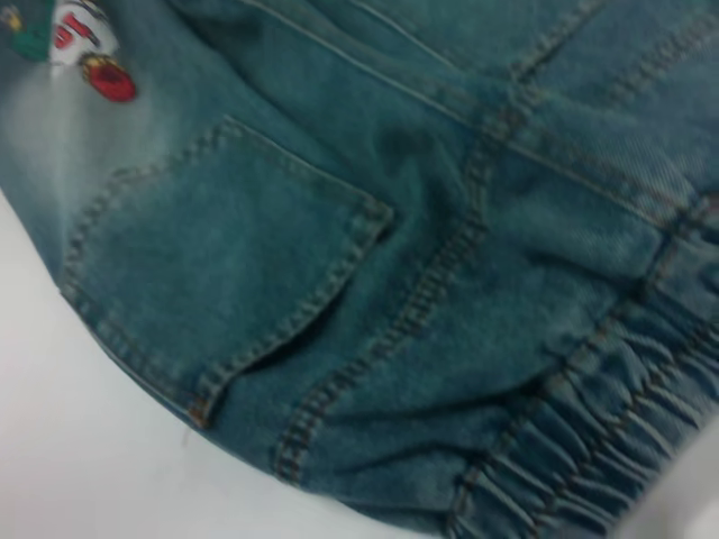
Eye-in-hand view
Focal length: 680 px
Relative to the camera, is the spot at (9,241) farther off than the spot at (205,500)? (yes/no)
yes
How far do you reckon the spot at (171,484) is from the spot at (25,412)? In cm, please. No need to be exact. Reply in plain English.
About 8 cm, straight-line.
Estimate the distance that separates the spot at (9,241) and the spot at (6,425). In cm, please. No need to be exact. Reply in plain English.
Straight line: 9 cm.
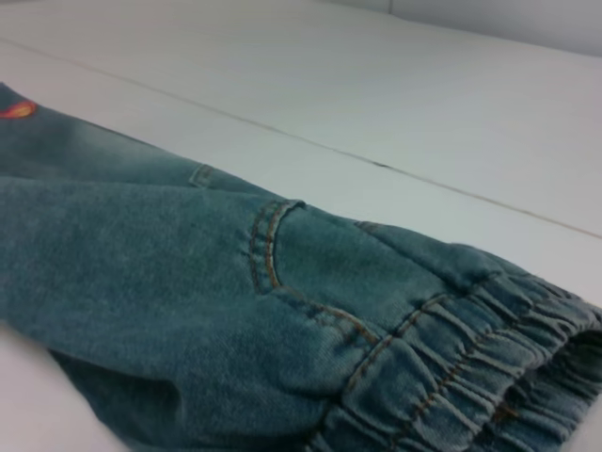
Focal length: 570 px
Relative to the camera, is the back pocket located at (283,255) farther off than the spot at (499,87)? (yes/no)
no
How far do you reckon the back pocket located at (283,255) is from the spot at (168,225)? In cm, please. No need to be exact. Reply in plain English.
About 6 cm, straight-line.
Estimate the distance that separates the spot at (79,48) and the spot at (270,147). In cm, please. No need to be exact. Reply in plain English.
Straight line: 34 cm.
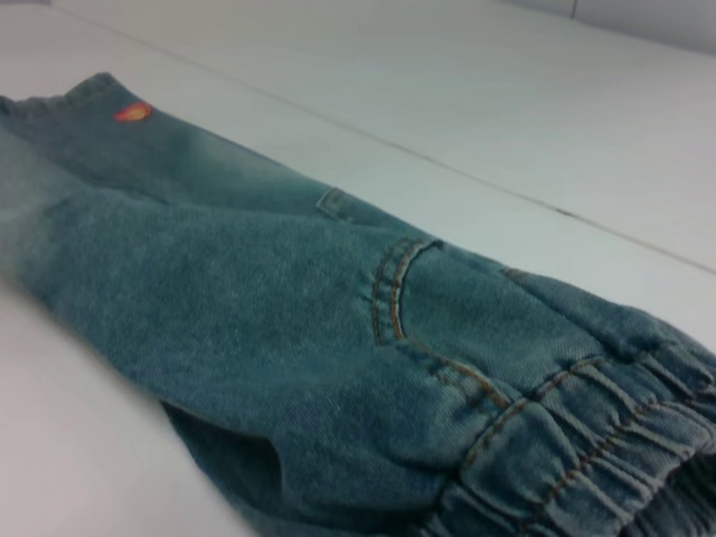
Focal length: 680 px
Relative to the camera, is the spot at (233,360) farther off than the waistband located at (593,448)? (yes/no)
yes
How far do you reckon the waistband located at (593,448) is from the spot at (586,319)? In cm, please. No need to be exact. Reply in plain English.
About 7 cm, straight-line.
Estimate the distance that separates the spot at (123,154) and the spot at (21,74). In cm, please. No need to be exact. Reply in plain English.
Straight line: 19 cm.
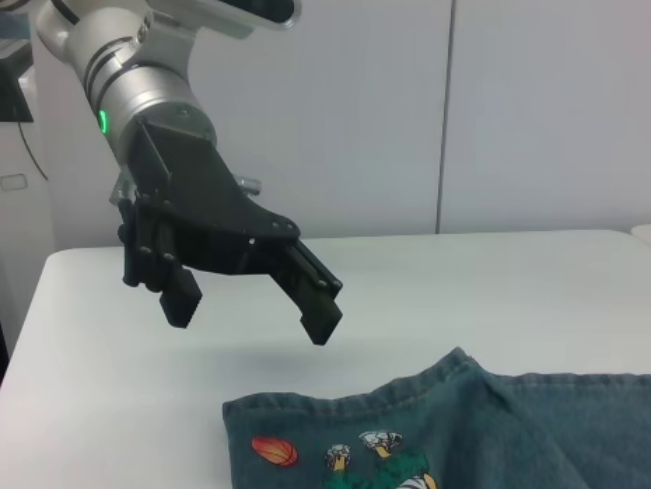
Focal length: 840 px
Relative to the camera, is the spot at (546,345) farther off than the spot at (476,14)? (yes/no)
no
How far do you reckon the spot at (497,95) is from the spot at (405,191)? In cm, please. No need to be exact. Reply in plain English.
About 12 cm, straight-line.
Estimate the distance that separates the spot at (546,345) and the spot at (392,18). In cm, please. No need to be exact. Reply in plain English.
Straight line: 32 cm.
